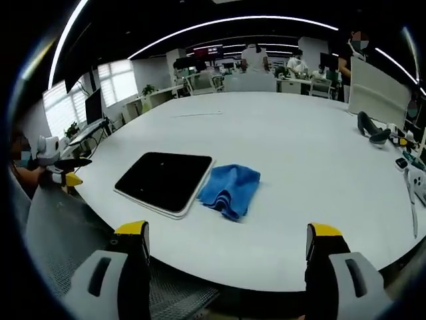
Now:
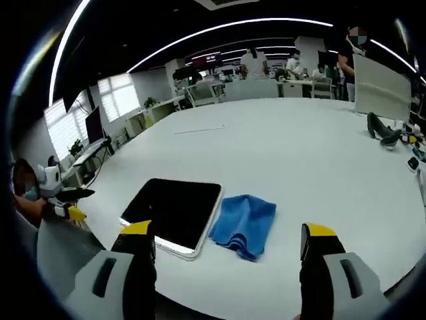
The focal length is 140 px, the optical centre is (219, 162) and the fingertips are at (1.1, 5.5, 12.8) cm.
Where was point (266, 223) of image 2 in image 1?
[251, 188]
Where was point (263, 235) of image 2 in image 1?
[247, 198]
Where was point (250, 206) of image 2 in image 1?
[237, 173]
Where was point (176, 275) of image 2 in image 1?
[163, 235]
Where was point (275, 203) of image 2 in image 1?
[259, 172]
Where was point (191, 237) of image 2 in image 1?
[180, 200]
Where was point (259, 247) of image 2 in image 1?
[243, 208]
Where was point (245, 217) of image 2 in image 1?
[231, 182]
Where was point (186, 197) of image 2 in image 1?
[179, 167]
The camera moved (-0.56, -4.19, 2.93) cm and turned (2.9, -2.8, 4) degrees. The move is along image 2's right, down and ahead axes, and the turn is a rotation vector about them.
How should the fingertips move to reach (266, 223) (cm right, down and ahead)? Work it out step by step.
Same point in image 1: (251, 188)
Lens distortion: too large to triangulate
Depth ≈ 19.4 cm
Right of the camera ≈ 7.2 cm
Down from the camera ≈ 9.4 cm
From the fingertips = (right, down, depth) - fingertips = (7.2, 9.4, 19.4) - (1.1, 5.5, 12.8) = (6.1, 3.9, 6.6) cm
Between the fingers? no
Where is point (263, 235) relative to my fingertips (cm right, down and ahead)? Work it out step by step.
Same point in image 1: (247, 198)
Lens distortion: too large to triangulate
Depth ≈ 17.8 cm
Right of the camera ≈ 6.4 cm
Down from the camera ≈ 10.6 cm
From the fingertips = (right, down, depth) - fingertips = (6.4, 10.6, 17.8) - (1.1, 5.5, 12.8) = (5.3, 5.1, 5.0) cm
Between the fingers? no
